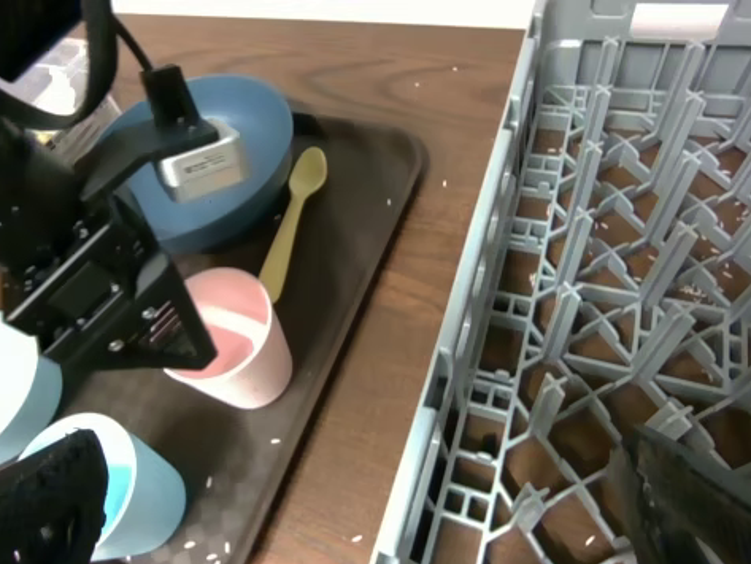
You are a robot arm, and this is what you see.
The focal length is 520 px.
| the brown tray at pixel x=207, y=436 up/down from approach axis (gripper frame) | 176 millimetres down |
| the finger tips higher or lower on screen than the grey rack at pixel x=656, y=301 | lower |
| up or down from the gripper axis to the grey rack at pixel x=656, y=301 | down |
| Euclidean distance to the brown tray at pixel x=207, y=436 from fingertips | 293 millimetres |
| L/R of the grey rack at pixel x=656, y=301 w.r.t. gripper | right |
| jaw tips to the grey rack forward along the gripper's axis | 225 millimetres |
